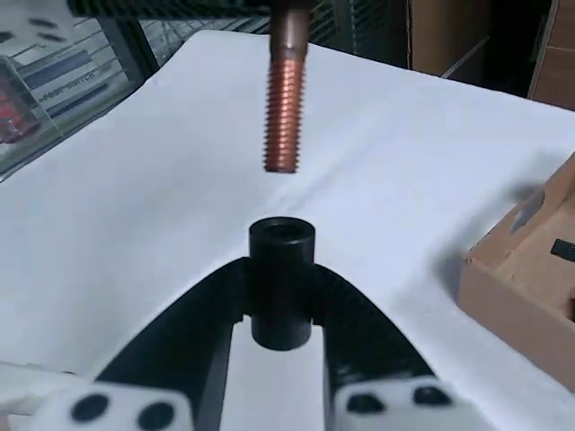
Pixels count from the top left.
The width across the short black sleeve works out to 2.3 centimetres.
